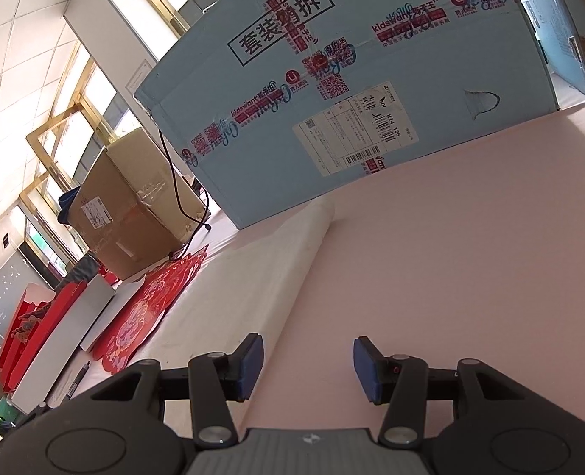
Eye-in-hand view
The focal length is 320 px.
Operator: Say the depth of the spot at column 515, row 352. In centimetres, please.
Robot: The depth is 11.1 centimetres.
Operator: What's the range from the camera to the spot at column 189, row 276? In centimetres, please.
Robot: Around 46.7 centimetres.
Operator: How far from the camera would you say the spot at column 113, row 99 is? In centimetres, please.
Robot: Looks like 261.8 centimetres.
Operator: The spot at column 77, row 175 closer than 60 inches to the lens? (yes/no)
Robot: No
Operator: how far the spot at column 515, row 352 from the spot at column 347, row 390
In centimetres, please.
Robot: Roughly 9.0 centimetres in a straight line.
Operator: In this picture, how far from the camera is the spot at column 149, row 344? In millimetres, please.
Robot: Its depth is about 365 millimetres.
